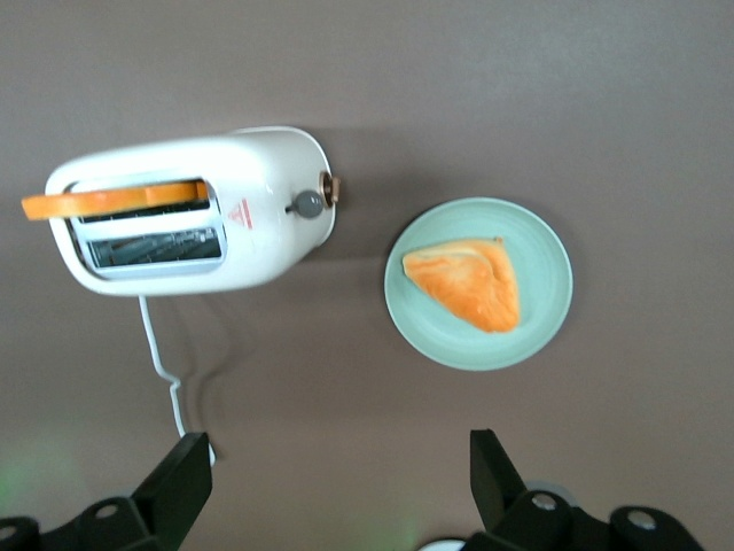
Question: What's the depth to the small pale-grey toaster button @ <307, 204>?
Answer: 0.360 m, roughly.

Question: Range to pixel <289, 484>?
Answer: It's about 0.652 m away.

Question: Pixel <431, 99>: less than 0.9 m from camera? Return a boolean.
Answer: True

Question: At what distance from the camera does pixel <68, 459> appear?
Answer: The depth is 0.720 m.

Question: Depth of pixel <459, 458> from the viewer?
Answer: Maybe 0.583 m.

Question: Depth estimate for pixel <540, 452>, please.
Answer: About 0.558 m.

